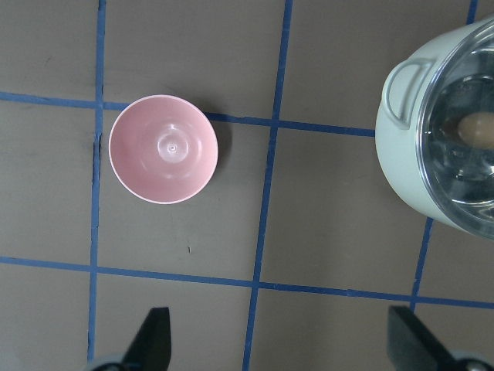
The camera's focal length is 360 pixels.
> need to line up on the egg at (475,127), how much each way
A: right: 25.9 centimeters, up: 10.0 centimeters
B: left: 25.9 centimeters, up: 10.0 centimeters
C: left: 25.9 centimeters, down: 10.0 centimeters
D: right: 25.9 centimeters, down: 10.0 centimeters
A
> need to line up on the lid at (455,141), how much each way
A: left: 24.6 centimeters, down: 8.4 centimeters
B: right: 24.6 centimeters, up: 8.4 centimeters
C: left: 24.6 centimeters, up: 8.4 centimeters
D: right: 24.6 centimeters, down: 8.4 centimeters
B
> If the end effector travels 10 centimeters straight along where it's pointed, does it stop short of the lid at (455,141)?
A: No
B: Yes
B
